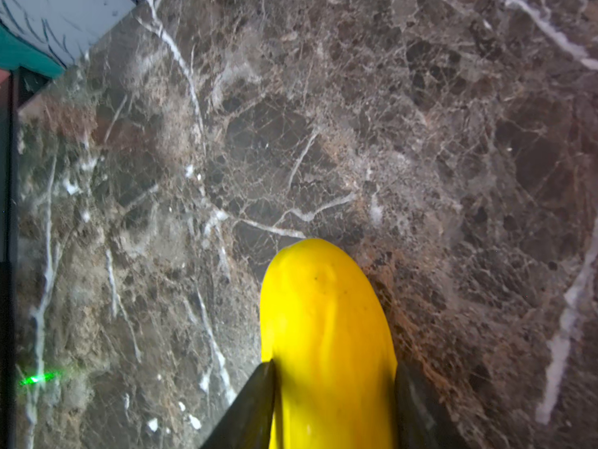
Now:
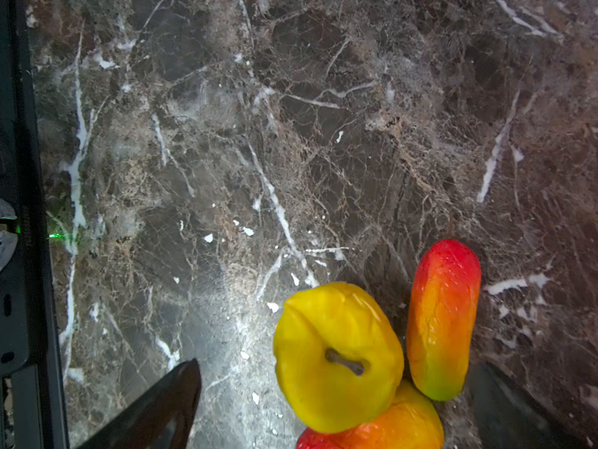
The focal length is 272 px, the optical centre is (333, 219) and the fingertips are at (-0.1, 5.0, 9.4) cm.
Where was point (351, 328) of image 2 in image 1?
out of view
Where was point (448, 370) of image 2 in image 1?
out of view
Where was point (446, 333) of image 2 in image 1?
out of view
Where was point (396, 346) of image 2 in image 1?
out of view
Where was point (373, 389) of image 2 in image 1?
out of view
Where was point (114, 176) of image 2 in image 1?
[72, 328]
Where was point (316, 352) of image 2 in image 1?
out of view
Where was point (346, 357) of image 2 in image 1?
out of view
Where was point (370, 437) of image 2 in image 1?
out of view
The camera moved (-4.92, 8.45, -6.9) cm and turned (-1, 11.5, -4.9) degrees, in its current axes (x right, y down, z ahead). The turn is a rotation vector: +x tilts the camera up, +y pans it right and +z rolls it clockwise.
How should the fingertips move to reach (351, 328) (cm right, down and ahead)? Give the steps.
In image 1: out of view, so can't triangulate
Depth ≈ 12.1 cm
Right of the camera ≈ 0.8 cm
Down from the camera ≈ 4.5 cm
From the fingertips = (right, down, depth) − fingertips = (0.8, 4.5, 12.1) − (-0.1, 5.0, 9.4) = (0.9, -0.5, 2.7) cm
Between the fingers? no
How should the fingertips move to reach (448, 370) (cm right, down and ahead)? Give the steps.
In image 1: out of view, so can't triangulate
Depth ≈ 13.8 cm
Right of the camera ≈ 5.8 cm
Down from the camera ≈ 7.2 cm
From the fingertips = (right, down, depth) − fingertips = (5.8, 7.2, 13.8) − (-0.1, 5.0, 9.4) = (5.9, 2.2, 4.4) cm
Between the fingers? no
